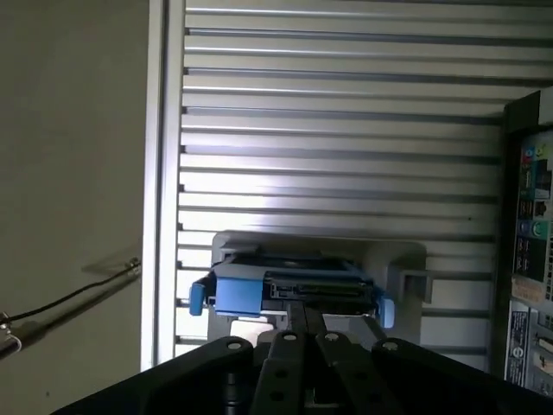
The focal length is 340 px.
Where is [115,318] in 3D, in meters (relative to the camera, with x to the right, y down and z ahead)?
(-0.585, 0.392, 1.207)

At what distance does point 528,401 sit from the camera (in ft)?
0.250

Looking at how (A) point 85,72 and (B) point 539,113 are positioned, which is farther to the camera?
(A) point 85,72

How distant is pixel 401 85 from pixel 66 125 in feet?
4.002

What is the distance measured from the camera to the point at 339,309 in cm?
19.6

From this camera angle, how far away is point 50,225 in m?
1.186

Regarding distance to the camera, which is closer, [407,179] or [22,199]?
[407,179]

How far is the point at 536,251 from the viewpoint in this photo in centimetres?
29.9

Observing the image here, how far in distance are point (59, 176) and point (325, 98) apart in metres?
1.173

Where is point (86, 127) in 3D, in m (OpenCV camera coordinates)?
(-0.674, -0.288, 1.182)

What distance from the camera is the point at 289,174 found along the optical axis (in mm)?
348

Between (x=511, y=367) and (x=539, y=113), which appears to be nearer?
(x=539, y=113)

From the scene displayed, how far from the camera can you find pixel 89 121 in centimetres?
118.1

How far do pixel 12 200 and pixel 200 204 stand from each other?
1195 millimetres

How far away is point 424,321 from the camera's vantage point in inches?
13.76

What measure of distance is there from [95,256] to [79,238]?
0.084 m

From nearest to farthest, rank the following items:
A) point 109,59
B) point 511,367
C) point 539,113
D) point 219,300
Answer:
point 219,300
point 539,113
point 511,367
point 109,59

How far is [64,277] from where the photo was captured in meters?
1.192

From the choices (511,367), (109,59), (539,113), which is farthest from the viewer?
(109,59)

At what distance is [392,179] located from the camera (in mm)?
346

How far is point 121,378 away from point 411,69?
1.361 m

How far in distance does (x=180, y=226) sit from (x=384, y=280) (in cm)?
21.7

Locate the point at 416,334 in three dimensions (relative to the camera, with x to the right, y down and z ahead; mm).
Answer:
(142, 128, 346)
